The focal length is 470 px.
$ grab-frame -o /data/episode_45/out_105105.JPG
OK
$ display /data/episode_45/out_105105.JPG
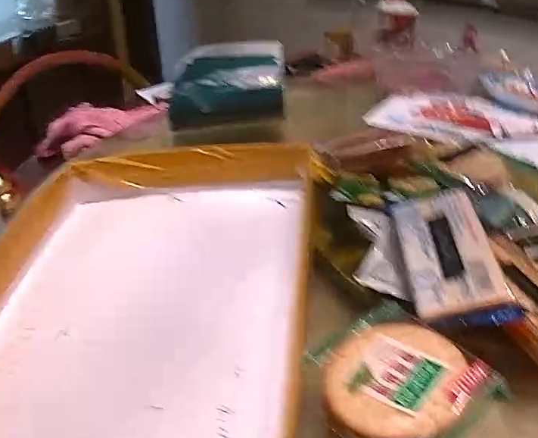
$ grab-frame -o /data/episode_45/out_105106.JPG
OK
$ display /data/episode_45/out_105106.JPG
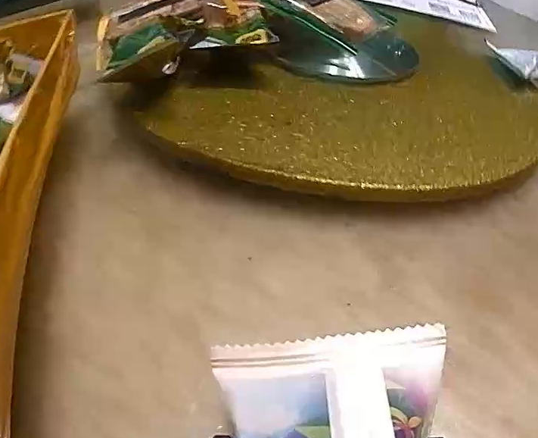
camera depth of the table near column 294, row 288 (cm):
19.6
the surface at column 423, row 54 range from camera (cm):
33.8
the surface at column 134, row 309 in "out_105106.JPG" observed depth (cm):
18.8
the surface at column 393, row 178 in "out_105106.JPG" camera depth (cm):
22.6
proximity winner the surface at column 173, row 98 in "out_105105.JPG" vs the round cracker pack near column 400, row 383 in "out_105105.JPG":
round cracker pack near column 400, row 383 in "out_105105.JPG"
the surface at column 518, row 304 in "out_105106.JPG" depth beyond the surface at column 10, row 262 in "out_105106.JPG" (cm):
5.4
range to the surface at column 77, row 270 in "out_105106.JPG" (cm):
20.2
